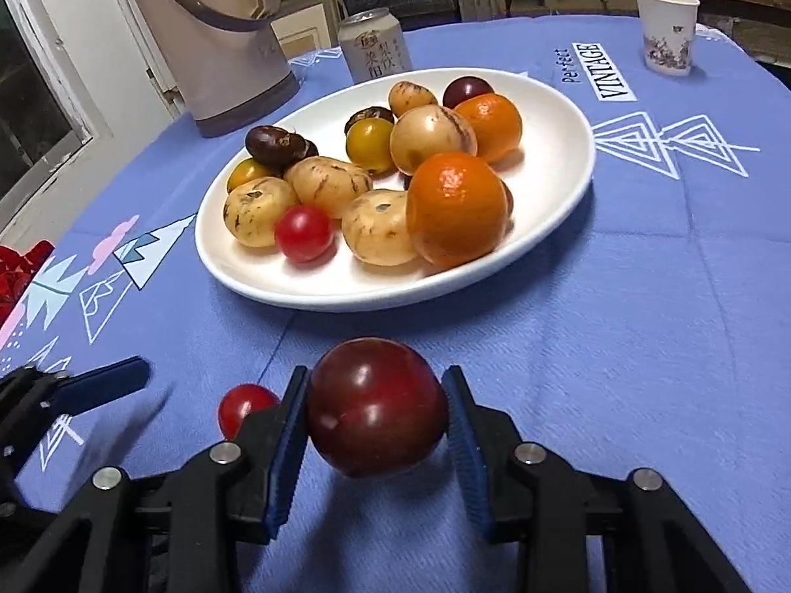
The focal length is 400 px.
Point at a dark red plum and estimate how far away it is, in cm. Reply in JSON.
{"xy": [376, 407], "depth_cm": 9.5}
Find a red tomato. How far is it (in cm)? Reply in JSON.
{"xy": [304, 234], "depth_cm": 21.2}
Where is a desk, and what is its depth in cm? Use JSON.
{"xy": [709, 371], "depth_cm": 12.0}
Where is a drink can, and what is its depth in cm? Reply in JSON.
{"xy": [373, 45], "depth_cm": 34.2}
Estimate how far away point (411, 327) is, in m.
0.19
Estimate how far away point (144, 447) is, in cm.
18.0
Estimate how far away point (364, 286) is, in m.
0.20
